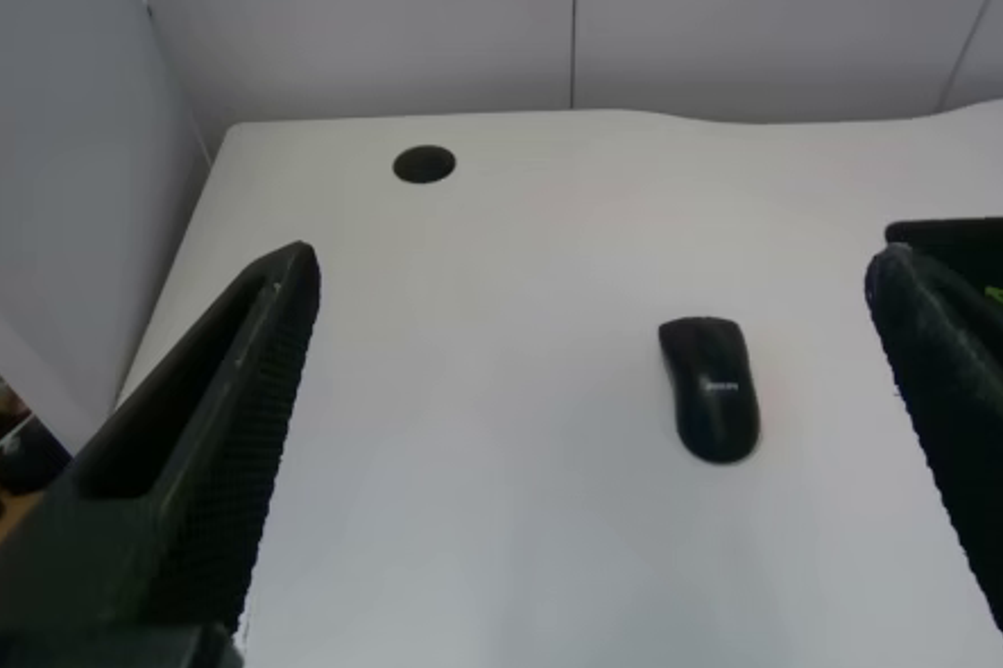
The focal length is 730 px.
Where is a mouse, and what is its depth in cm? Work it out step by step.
Location: (703, 343)
Edge pixels: (697, 317), (727, 462)
Size in the image = sqrt((727 - 697)**2 + (462 - 317)**2) = 148 px
Real size ~ 10.2 cm
Distance from the camera = focal length * real size / size in the image = 730 * 10.2 / 148 = 50.3 cm
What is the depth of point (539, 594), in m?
0.414
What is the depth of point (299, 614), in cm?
40.6
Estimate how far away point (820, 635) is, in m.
0.398
